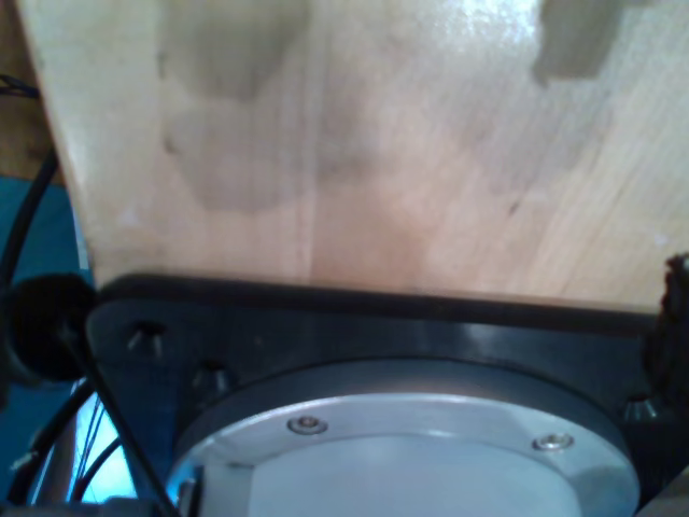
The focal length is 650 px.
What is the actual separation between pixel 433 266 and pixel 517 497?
51mm

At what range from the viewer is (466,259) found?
0.416 feet

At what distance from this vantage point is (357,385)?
131 mm

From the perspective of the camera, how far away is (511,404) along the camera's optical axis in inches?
5.24

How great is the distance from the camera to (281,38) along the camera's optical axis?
0.10 metres

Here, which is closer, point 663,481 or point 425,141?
point 425,141

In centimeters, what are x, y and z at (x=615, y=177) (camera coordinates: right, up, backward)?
(4.6, 1.4, -11.2)

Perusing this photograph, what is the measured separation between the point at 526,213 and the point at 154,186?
0.218 feet

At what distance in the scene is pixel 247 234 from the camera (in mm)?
124

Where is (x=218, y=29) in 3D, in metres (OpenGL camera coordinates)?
(-0.018, 0.033, -0.095)

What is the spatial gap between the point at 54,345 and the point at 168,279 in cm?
3.3

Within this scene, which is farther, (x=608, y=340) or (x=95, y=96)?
(x=608, y=340)

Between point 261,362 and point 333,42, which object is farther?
point 261,362

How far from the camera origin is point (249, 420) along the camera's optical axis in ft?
0.45

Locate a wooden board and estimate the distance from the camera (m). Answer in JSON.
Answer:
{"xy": [377, 139], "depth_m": 0.107}

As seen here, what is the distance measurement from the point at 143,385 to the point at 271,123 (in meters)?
0.08

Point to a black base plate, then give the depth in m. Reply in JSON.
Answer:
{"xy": [377, 324], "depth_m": 0.134}

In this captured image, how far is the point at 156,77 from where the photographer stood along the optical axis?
0.10 m

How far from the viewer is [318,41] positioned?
95 mm
